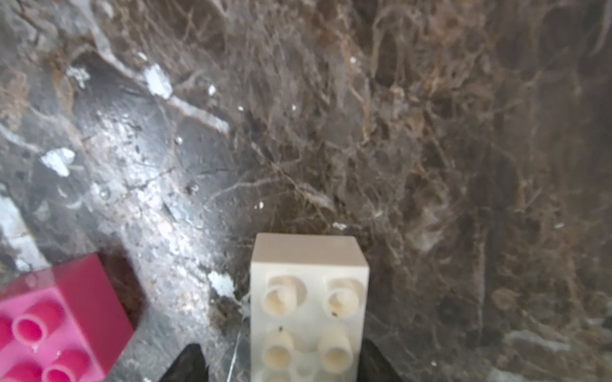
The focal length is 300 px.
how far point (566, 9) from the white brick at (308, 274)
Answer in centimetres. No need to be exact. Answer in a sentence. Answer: My estimate is 10 centimetres.
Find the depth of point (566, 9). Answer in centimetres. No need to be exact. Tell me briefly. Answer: Roughly 9 centimetres.
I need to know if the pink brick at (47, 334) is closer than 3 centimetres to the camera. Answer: no
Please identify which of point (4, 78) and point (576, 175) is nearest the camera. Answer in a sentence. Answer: It's point (4, 78).
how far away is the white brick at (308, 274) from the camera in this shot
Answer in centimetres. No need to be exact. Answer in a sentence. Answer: The camera is 8 centimetres from the white brick at (308, 274).
